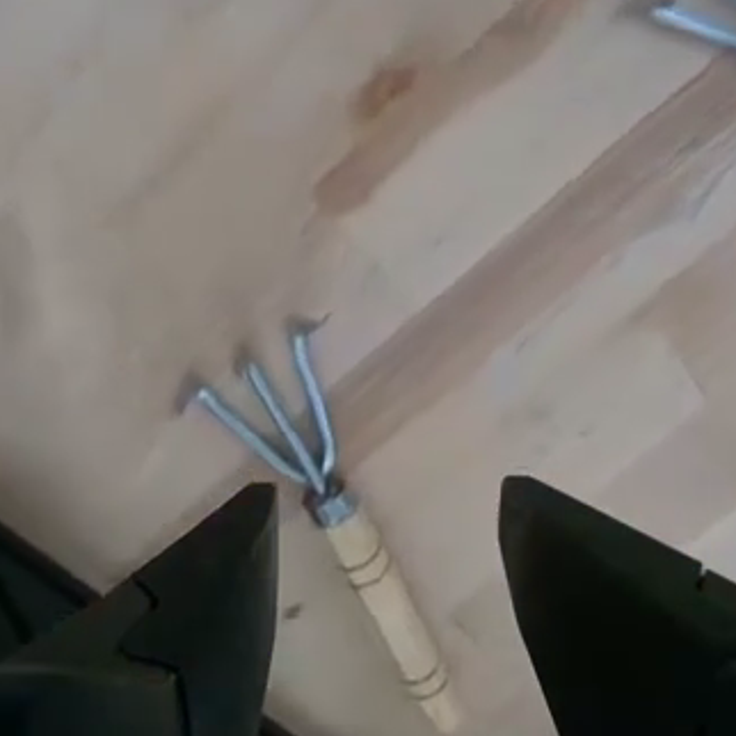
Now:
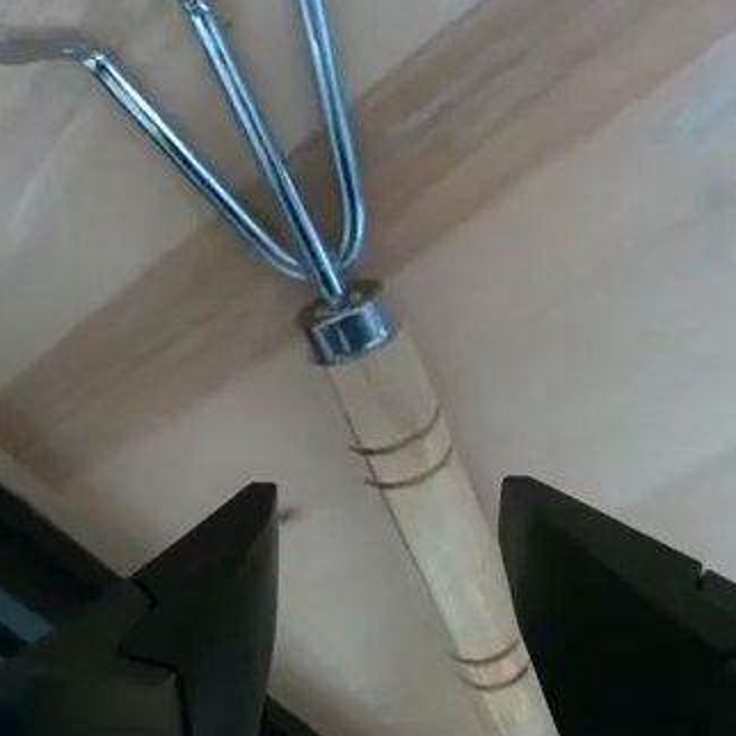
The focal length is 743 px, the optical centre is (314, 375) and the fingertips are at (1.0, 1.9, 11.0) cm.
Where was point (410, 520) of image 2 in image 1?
[372, 603]
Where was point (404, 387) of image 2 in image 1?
[363, 532]
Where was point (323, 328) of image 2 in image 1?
[320, 510]
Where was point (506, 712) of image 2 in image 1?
[437, 711]
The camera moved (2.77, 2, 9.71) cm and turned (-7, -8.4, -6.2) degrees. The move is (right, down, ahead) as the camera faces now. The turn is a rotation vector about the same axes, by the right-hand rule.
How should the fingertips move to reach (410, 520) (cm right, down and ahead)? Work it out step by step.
Same point in image 1: (372, 603)
Lens distortion: small
Without the rotation = (372, 603) rotated by (7, 8.4, 6.2) degrees = (460, 521)
Disparity in x = 460 - 410 = 50 px
Pixels from centre = 460 - 314 = 146 px
Depth = (focal length × move right - pixels from centre × move ahead) / disparity = (743 × 2.77 - 146 × 9.71) / 50 = (2058.11 - 1417.66) / 50 = 640.45 / 50 = 12.8 cm
Right of the camera = (x - centre x) × depth / focal length = (410 - 314) × 12.8 / 743 = 1.7 cm
Down from the camera = (y - centre y) × depth / focal length = (520 - 375) × 12.8 / 743 = 2.5 cm
Offset = (right, down, depth) - fingertips = (1.7, 2.5, 12.8) - (1.0, 1.9, 11.0) = (0.7, 0.6, 1.8) cm
If I closed now, would that point be between the fingertips? no
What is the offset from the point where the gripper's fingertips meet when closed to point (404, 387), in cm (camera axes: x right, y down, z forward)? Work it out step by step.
Same point in image 1: (363, 532)
Lens distortion: small
Without the rotation = (363, 532) rotated by (7, 8.4, 6.2) degrees = (460, 451)
Disparity in y = 451 - 387 = 64 px
Pixels from centre = 451 - 375 = 76 px
Depth = (focal length × move down - pixels from centre × move ahead) / disparity = (743 × 2 - 76 × 9.71) / 64 = (1486 - 737.96) / 64 = 748.04 / 64 = 11.7 cm
Right of the camera = (x - centre x) × depth / focal length = (404 - 314) × 11.7 / 743 = 1.4 cm
Down from the camera = (y - centre y) × depth / focal length = (387 - 375) × 11.7 / 743 = 0.2 cm
Offset = (right, down, depth) - fingertips = (1.4, 0.2, 11.7) - (1.0, 1.9, 11.0) = (0.4, -1.7, 0.7) cm
If I closed now, would that point be between the fingertips? maybe
